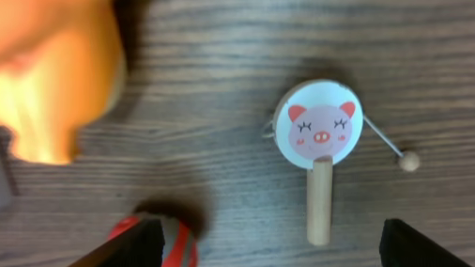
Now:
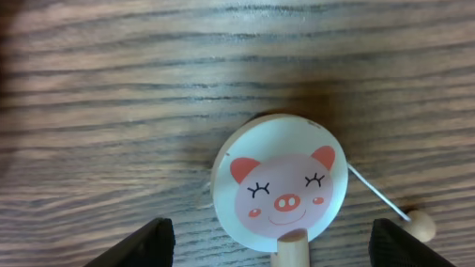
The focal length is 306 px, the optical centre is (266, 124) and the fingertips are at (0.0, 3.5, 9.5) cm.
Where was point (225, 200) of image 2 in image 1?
[283, 132]
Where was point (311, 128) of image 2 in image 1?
[340, 89]
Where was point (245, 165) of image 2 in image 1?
[297, 110]
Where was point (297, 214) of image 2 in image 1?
[327, 145]
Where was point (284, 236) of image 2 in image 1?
[318, 159]
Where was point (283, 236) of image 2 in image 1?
[317, 159]
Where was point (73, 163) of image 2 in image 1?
[178, 105]
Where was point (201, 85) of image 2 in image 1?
[267, 57]
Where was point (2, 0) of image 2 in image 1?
out of view
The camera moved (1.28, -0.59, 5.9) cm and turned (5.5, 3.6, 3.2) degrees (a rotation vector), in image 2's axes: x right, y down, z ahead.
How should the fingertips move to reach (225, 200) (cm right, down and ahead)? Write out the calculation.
Same point in image 1: (283, 132)
Lens distortion: small
Corrected for the turn = (283, 132) rotated by (-5.5, -3.6, -3.2) degrees = (265, 161)
Parallax in x = 265 − 225 = 40 px
Pixels from centre = 265 − 266 = -1 px
Depth = (focal length × move right − pixels from centre × move ahead) ÷ parallax = (306 × 1.28 − (-1) × 5.9) ÷ 40 = (391.68 − (-5.9)) ÷ 40 = 397.58 ÷ 40 = 9.9 cm
Right of the camera = (x − centre x) × depth ÷ focal length = (225 − 266) × 9.9 ÷ 306 = -1.3 cm
Down from the camera = (y − centre y) × depth ÷ focal length = (200 − 124) × 9.9 ÷ 306 = 2.5 cm
Offset = (right, down, depth) − fingertips = (-1.3, 2.5, 9.9) − (0.0, 3.5, 9.5) = (-1.3, -1.0, 0.4) cm
Would the fingertips close on that exact spot? maybe
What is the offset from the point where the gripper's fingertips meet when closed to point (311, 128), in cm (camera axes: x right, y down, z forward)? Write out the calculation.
Same point in image 1: (340, 89)
Lens distortion: small
Corrected for the turn = (340, 89) rotated by (-5.5, -3.6, -3.2) degrees = (318, 115)
Parallax in y = 115 − 128 = -13 px
Pixels from centre = 115 − 124 = -9 px
Depth = (focal length × move down − pixels from centre × move ahead) ÷ parallax = (306 × (-0.59) − (-9) × 5.9) ÷ (-13) = (-180.54 − (-53.1)) ÷ (-13) = -127.44 ÷ (-13) = 9.8 cm
Right of the camera = (x − centre x) × depth ÷ focal length = (311 − 266) × 9.8 ÷ 306 = 1.4 cm
Down from the camera = (y − centre y) × depth ÷ focal length = (128 − 124) × 9.8 ÷ 306 = 0.1 cm
Offset = (right, down, depth) − fingertips = (1.4, 0.1, 9.8) − (0.0, 3.5, 9.5) = (1.4, -3.4, 0.3) cm
Would the fingertips close on that exact spot? no
